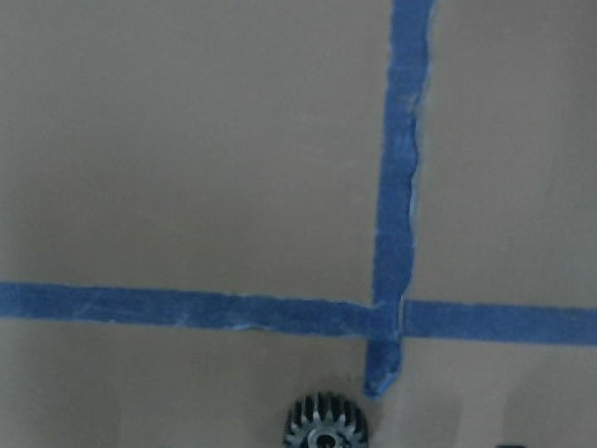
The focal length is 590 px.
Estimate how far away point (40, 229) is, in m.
0.150
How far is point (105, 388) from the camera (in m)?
0.160
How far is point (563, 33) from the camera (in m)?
0.131
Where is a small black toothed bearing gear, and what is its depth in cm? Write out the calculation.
Position in the image: (325, 430)
Edge pixels: (284, 439), (367, 439)
Size in pixels = 367 - 284 = 83 px
Real size: about 2.1 cm
Depth = focal length * real size / size in pixels = 590 * 2.1 / 83 = 14.9 cm
